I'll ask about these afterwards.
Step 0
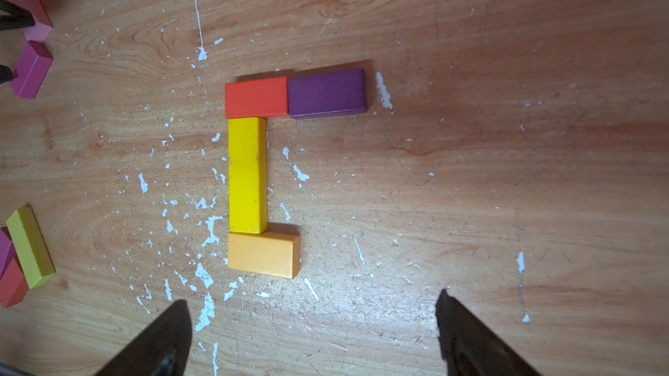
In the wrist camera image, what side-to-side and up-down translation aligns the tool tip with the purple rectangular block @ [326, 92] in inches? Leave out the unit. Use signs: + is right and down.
[0.3, -1.6]
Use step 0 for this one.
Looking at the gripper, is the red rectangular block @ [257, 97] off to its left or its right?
left
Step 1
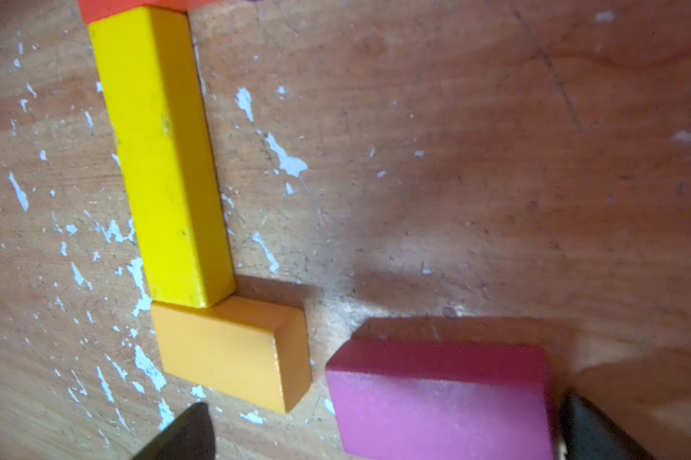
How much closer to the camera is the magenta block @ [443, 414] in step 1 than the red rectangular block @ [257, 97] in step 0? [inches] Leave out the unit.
5.0
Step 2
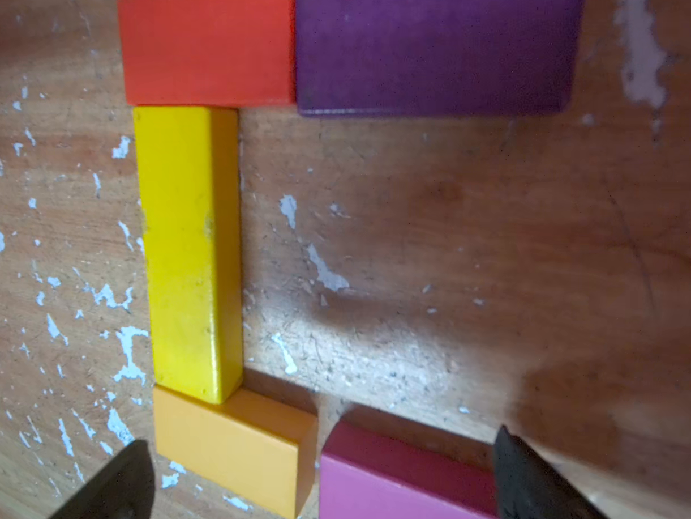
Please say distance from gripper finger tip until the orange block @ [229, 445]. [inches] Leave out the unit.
1.9
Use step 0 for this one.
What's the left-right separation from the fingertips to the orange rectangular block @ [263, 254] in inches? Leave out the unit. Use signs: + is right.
-1.7
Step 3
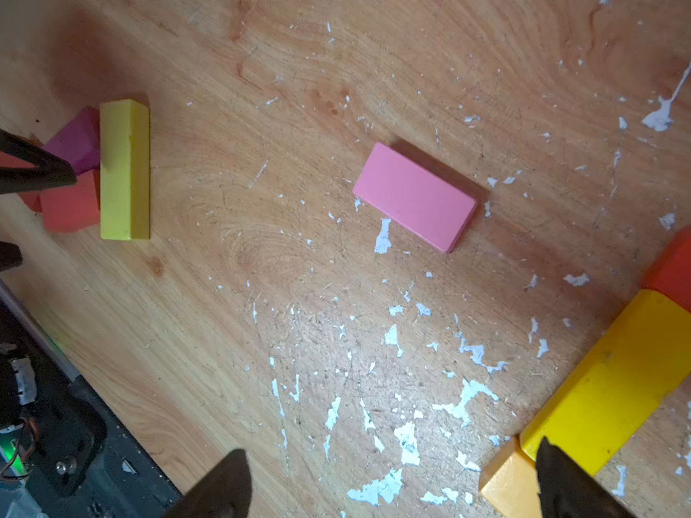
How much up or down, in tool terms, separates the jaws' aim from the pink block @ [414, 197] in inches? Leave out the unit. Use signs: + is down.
-2.0
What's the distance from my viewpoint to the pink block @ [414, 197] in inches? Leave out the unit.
6.5
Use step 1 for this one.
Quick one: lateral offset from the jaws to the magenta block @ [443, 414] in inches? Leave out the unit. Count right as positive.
0.5
